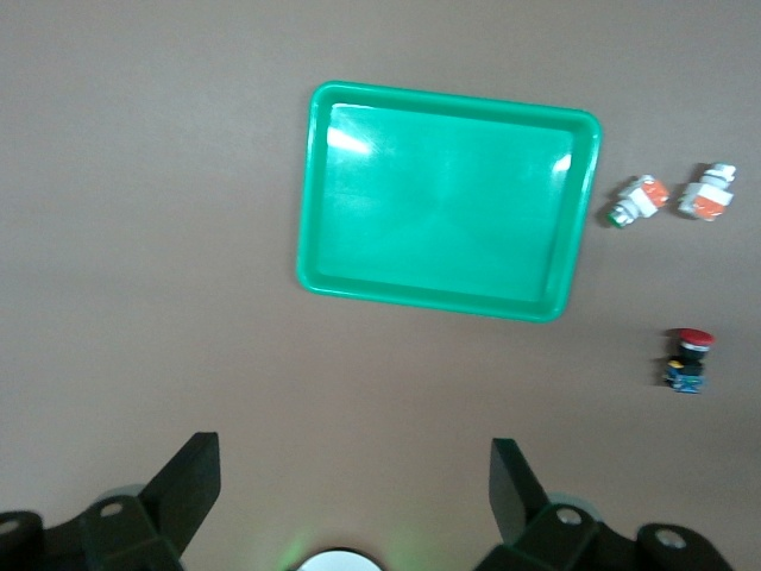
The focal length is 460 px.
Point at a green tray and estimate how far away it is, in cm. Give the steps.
Position in the image: (445, 201)
Endpoints: (304, 185), (584, 219)
Size in pixels = √((584 − 304)² + (219 − 185)²) = 282 px
Actual size ≈ 34.0 cm
Distance from the camera = focal length × actual size / size in pixels = 460 × 34.0 / 282 = 55.5 cm
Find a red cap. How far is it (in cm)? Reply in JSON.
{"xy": [698, 338], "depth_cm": 57.5}
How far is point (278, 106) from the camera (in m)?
0.56
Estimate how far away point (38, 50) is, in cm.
55.2
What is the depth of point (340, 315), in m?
0.61
